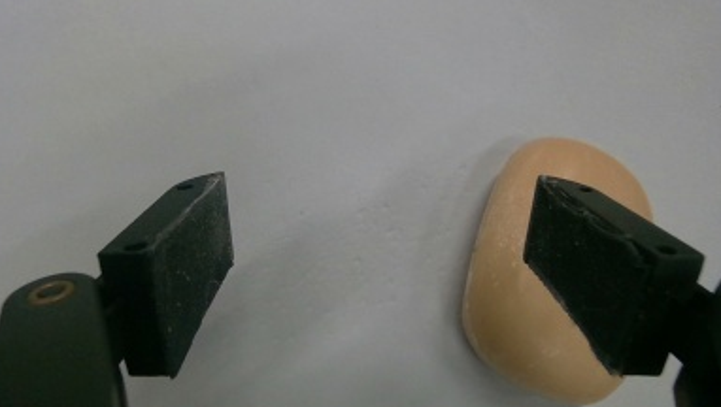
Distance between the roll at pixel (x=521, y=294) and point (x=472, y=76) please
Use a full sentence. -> Going straight from the roll at pixel (x=521, y=294) to point (x=472, y=76) covers 10.6 centimeters.
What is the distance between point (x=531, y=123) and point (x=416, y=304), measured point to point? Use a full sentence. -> distance from point (x=531, y=123) to point (x=416, y=304) is roughly 9.9 centimeters
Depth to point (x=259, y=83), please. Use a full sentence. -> Along the camera's viewing axis, point (x=259, y=83) is 15.9 centimeters out.
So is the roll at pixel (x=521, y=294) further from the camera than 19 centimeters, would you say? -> No
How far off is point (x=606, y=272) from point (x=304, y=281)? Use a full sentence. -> As the crow flies, point (x=304, y=281) to point (x=606, y=272) is 8.5 centimeters.
